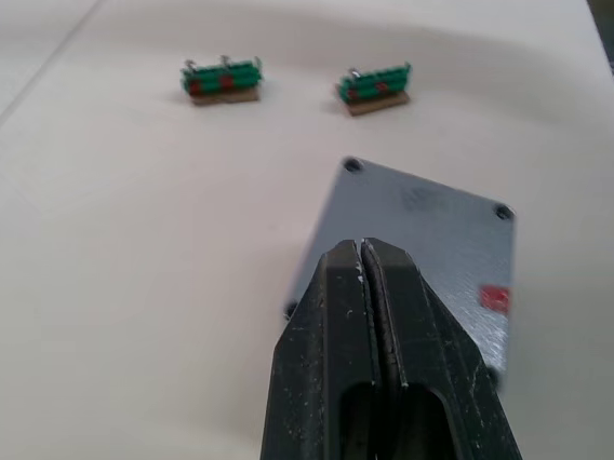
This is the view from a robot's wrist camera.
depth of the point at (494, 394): 6 centimetres
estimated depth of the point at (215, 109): 27 centimetres
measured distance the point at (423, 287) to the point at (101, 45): 31 centimetres
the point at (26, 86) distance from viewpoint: 27 centimetres
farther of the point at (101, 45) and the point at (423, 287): the point at (101, 45)
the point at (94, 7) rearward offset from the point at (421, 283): 25 centimetres
